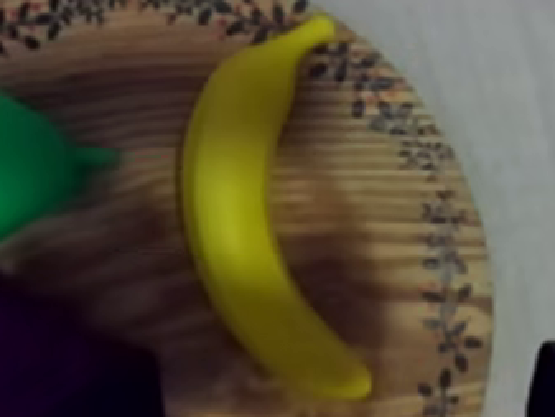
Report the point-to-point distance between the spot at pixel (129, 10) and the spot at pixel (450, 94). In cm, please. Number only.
15.2

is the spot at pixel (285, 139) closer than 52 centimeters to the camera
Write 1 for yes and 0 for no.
1

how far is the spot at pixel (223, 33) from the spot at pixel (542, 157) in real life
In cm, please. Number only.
16.4

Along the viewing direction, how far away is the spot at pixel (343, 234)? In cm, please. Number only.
28.0

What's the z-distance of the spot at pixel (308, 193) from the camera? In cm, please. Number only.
27.8

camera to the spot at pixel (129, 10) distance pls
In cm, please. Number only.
26.4

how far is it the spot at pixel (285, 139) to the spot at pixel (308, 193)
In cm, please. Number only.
2.6

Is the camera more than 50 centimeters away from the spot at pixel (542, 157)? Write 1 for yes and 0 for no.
0

